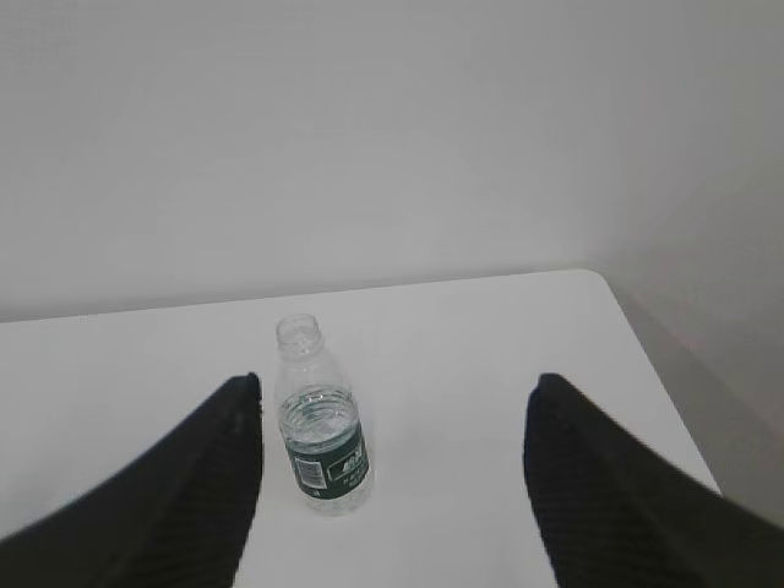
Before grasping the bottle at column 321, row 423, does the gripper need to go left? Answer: Yep
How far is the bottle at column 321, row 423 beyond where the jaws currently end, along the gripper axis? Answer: The along-axis distance from the fingertips to the bottle at column 321, row 423 works out to 248 millimeters.
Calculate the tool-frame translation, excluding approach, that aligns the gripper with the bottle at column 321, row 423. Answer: Aligning the claw with the bottle at column 321, row 423 in the gripper's own frame takes 44 millimeters left and 203 millimeters down.
